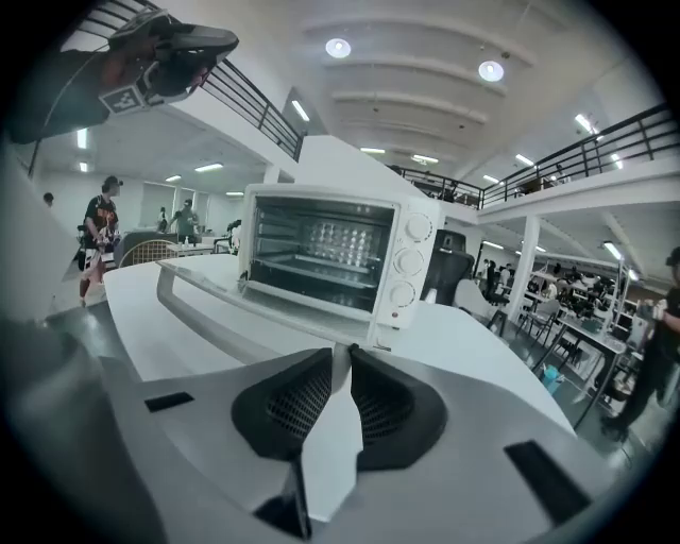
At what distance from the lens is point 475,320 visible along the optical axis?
456mm

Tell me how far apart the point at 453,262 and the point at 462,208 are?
160.77 inches

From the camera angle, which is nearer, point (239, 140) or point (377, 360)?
point (377, 360)

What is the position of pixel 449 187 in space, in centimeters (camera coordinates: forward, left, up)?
(398.6, -335.7, 255.5)

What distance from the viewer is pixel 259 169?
3.27 metres

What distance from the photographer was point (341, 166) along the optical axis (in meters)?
3.34

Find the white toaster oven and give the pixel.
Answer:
[329,255]

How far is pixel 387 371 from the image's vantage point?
0.07m

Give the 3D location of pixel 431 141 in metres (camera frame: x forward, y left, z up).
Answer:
(4.100, -3.125, 4.399)

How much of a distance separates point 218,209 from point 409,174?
22.339 ft

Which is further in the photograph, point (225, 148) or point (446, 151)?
point (446, 151)

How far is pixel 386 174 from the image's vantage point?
3.28 meters

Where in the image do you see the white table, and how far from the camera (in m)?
(468, 350), 0.290 m

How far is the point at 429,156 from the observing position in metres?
4.82

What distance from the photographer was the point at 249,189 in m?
0.33

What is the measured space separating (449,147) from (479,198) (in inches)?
82.45

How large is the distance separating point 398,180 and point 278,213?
3787 millimetres

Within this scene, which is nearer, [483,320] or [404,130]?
[483,320]

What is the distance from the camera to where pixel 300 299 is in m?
0.36
